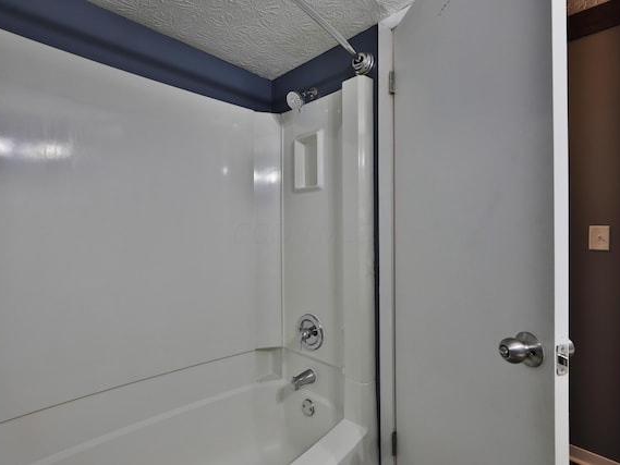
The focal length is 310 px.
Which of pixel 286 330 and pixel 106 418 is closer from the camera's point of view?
pixel 106 418

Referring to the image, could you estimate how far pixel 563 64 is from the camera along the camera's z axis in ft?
2.42

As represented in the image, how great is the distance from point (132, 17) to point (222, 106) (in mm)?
517

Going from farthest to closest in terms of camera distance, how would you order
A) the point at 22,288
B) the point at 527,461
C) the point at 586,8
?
the point at 586,8
the point at 22,288
the point at 527,461

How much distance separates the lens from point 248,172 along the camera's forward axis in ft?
5.73

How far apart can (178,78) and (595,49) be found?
1.88 m

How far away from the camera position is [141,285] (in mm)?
1361

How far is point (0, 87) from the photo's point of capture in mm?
1044

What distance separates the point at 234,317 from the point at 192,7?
146 cm

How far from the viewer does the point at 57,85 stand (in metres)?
1.15

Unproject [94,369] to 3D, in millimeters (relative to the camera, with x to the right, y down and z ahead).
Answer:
(-882, 560, 1237)

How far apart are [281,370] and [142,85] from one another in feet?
5.40

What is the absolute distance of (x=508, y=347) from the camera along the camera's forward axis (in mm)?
802

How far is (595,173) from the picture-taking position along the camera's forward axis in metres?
1.33

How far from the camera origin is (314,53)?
168cm

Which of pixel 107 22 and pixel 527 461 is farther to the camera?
pixel 107 22

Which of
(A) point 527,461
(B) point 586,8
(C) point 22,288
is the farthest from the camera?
(B) point 586,8

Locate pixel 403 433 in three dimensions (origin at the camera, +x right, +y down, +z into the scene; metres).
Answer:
(0.38, 0.82, 1.26)

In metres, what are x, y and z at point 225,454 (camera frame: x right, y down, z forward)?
(-0.44, 1.15, 1.59)

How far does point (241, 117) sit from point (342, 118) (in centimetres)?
59

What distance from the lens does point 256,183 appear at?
70.0 inches

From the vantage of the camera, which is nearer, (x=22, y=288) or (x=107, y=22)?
(x=22, y=288)

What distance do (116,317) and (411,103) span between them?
4.89 ft
